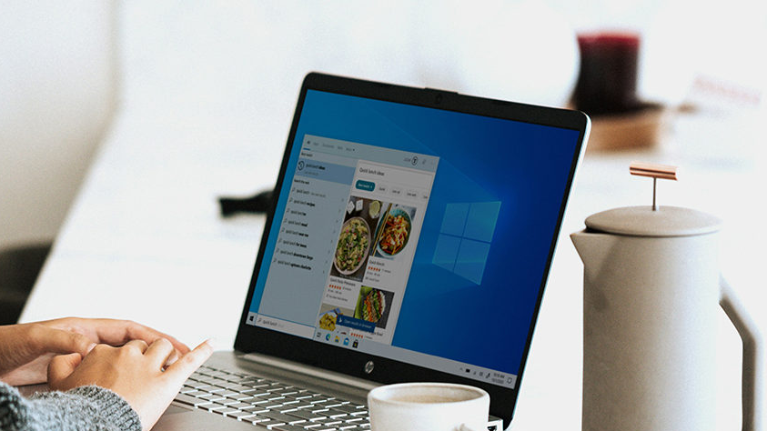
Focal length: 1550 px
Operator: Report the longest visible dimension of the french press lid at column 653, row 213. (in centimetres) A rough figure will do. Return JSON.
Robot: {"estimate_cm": 9}
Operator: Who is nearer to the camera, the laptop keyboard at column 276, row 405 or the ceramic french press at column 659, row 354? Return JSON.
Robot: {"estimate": "ceramic french press"}
